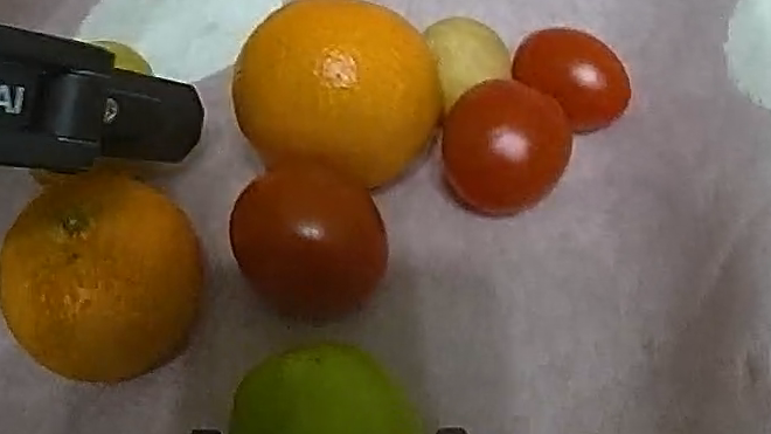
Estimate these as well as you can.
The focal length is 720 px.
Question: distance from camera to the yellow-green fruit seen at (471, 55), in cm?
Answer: It's about 16.3 centimetres away.

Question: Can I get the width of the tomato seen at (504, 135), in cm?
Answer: About 2.8 centimetres across.

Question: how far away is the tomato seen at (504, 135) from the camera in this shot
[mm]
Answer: 146 millimetres, roughly.

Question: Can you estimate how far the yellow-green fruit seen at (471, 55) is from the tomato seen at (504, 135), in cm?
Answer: About 2.8 centimetres, straight-line.

